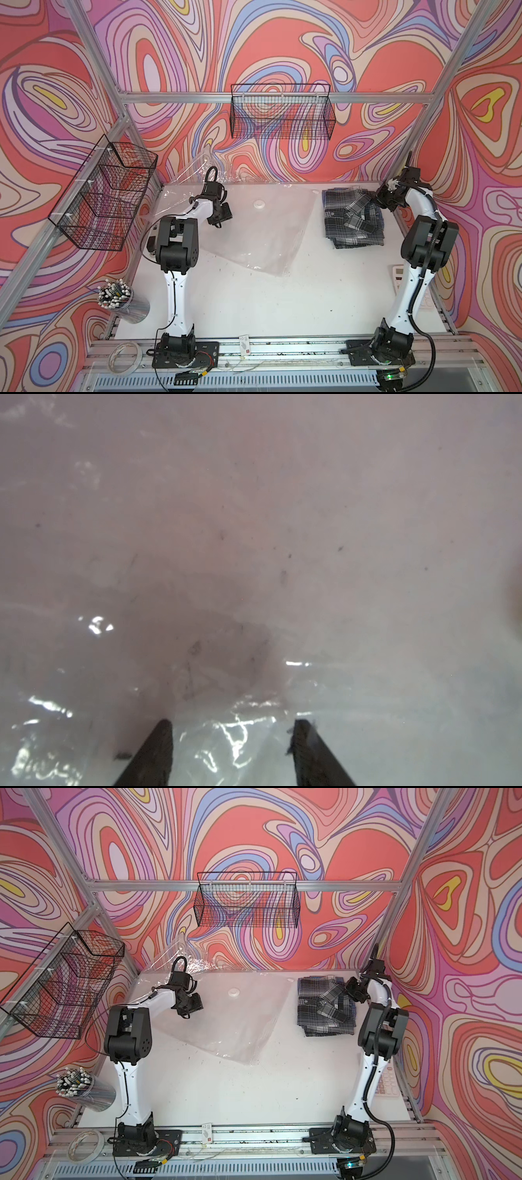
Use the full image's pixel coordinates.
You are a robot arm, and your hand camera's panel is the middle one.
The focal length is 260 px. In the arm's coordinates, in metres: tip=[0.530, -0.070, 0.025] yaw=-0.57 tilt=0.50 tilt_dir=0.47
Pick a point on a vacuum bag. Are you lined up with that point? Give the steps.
Vacuum bag: pixel (203, 767)
Spot straight below the gripper: (225, 726)
Gap right in the picture ≈ -0.008 m
Gap up in the picture ≈ -0.015 m
Picture right, in the arm's axes = (cos(yaw), sin(yaw)) = (cos(-0.57), sin(-0.57)) = (0.842, -0.540)
Picture up, in the arm's axes = (-sin(yaw), cos(yaw)) = (0.540, 0.842)
Move = gap right × picture right + gap up × picture up = -0.008 × (0.842, -0.540) + (-0.015) × (0.540, 0.842) = (-0.015, -0.008) m
New position = tip + move = (0.530, -0.070) + (-0.015, -0.008) = (0.515, -0.078) m
Distance to move = √((-0.015)² + (-0.008)²) = 0.017 m
Lined up (within 0.02 m)? 0.017 < 0.02, so yes
